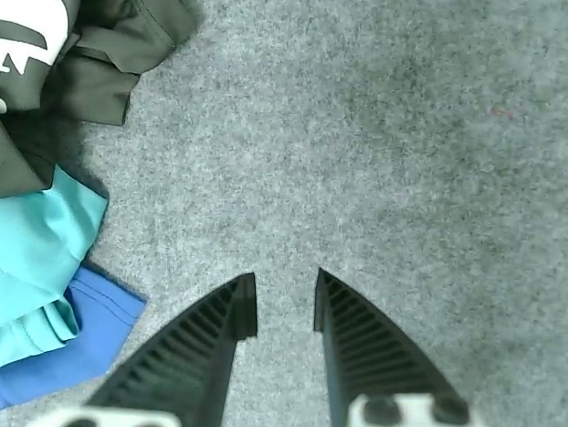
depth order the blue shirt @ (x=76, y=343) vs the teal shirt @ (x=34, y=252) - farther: The blue shirt.
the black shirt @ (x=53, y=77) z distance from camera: 8.3 inches.
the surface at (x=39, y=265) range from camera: 8.5 inches.
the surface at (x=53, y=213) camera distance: 8.6 inches.
